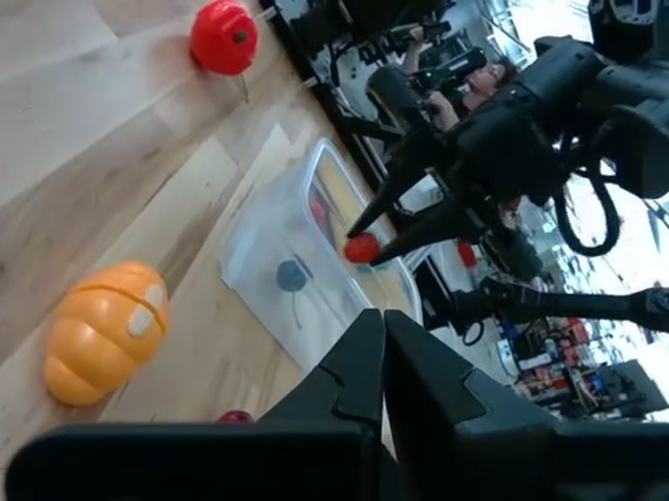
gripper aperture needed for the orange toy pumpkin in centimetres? ~4.3 cm
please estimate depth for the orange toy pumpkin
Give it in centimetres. ~18.3 cm
